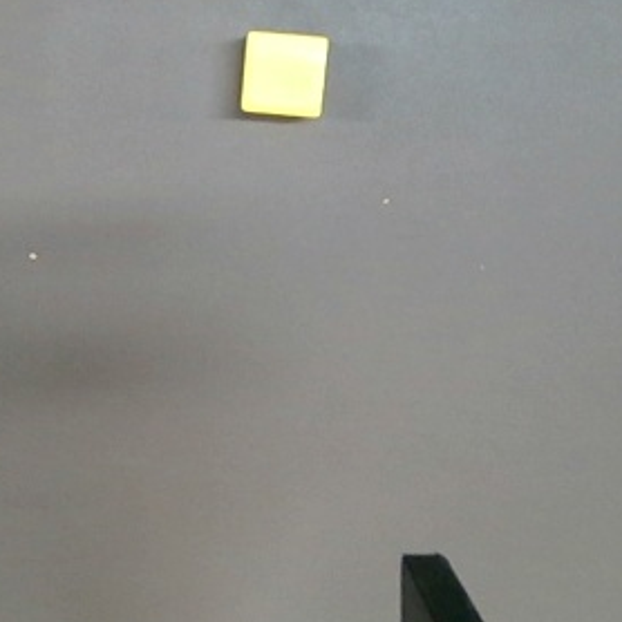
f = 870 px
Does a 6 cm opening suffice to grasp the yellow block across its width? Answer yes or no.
Yes.
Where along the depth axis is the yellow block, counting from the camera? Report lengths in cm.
About 53.5 cm.
